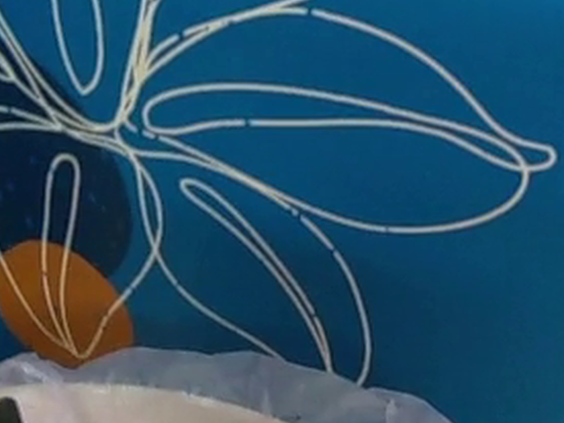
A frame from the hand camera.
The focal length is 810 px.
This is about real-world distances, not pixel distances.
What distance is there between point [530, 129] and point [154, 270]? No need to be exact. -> Roughly 6 inches.
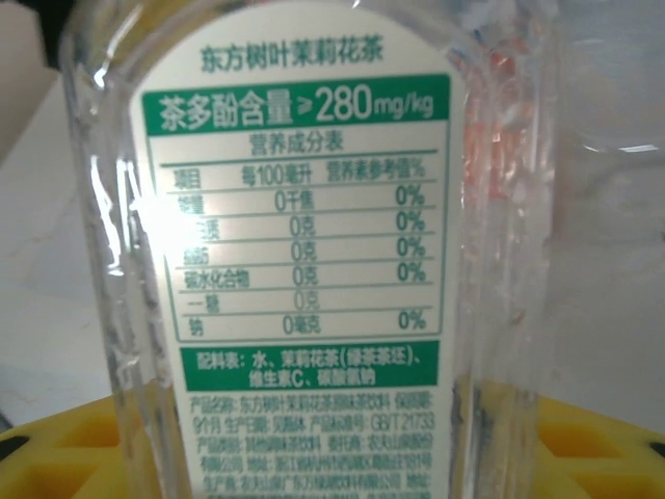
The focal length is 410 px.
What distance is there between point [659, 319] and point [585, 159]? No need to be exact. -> Roughly 4 inches.
